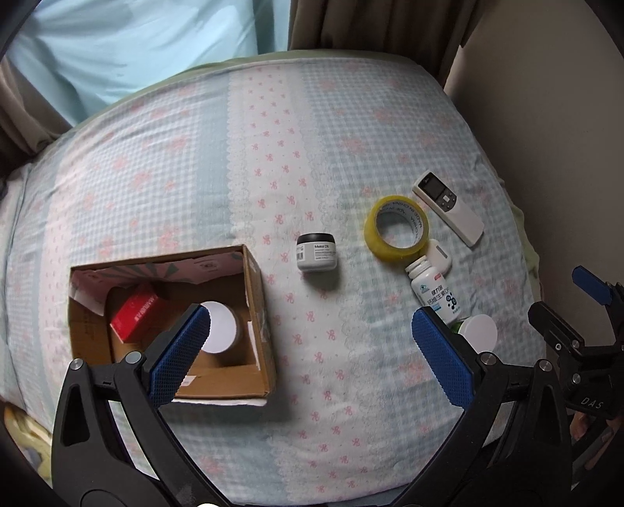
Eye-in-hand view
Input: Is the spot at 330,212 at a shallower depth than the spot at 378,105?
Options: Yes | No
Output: Yes
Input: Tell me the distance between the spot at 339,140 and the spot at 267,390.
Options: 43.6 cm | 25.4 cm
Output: 43.6 cm
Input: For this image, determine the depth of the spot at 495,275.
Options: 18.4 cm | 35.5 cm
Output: 35.5 cm
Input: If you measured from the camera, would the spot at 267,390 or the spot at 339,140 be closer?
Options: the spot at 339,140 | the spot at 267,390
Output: the spot at 267,390
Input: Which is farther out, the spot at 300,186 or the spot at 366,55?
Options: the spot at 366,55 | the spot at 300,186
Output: the spot at 366,55
